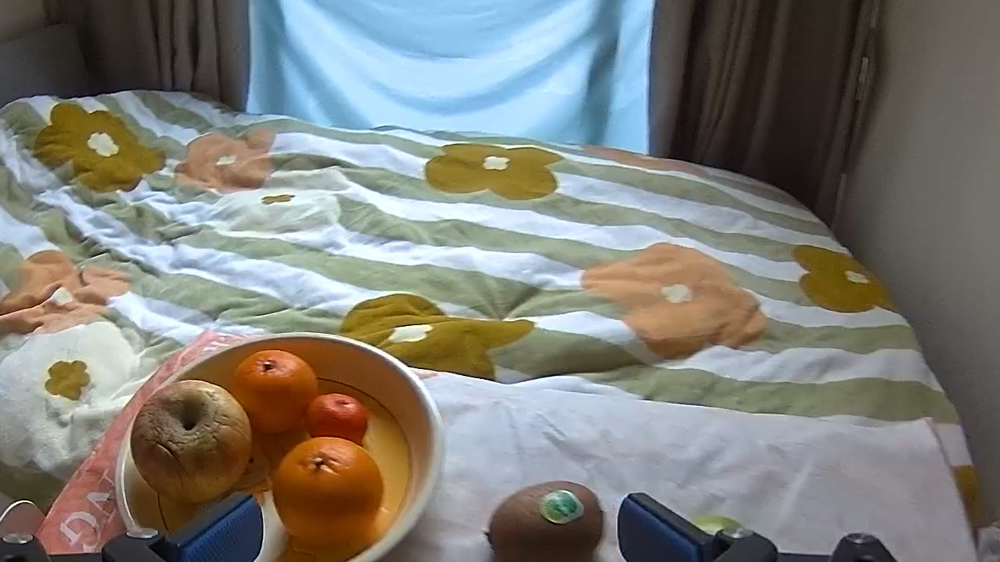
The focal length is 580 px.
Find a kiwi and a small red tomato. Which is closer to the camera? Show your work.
Kiwi: at (550, 523), depth ≈ 28.6 cm
Small red tomato: at (341, 416), depth ≈ 34.0 cm
Depths: 28.6 < 34.0
Answer: kiwi
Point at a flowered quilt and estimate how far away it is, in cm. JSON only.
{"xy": [92, 232], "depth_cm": 92.1}
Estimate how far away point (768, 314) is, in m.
0.774
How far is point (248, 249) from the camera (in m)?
0.900
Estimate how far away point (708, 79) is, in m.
1.168
